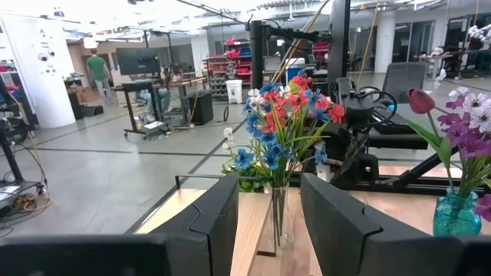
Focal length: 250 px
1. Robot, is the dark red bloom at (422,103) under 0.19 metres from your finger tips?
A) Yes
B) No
B
